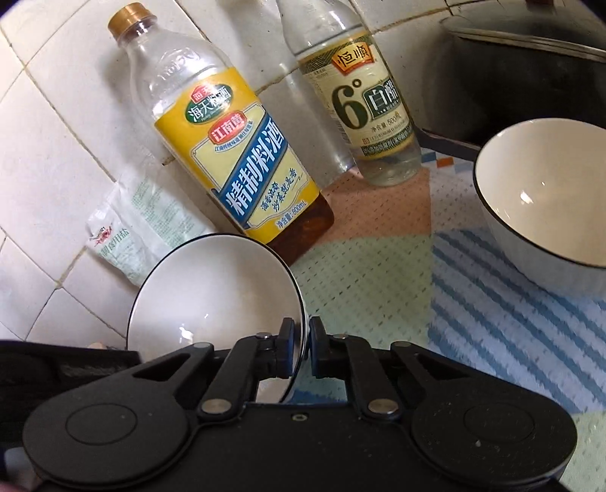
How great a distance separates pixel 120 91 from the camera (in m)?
0.18

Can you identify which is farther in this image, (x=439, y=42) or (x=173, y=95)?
(x=439, y=42)

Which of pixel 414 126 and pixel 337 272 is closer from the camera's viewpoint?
pixel 337 272

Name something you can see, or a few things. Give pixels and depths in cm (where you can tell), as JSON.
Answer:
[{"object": "wine bottle", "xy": [235, 151], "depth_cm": 18.7}, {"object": "mat", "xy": [379, 273], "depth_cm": 19.0}, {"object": "vinegar bottle", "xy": [364, 98], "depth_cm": 19.1}, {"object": "salt bag", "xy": [129, 231], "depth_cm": 22.1}, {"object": "dark pot", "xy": [530, 68]}]

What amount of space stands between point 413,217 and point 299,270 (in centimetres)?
10.3

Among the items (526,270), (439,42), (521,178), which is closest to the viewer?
(526,270)

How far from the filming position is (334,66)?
0.17 meters

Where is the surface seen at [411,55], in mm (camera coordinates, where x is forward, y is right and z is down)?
(249, 136, -247)

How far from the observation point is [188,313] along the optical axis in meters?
0.17

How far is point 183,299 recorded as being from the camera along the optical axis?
0.17 metres

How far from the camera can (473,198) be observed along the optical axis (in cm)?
18.4

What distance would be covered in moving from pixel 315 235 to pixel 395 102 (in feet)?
0.45

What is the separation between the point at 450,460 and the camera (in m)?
0.04

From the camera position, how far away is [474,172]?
0.12m

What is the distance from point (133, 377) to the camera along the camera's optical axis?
63 mm

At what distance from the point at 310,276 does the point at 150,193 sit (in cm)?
16.3

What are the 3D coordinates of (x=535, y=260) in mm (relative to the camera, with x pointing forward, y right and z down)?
(82, 94, 0)

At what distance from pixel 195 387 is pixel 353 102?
21.7 centimetres
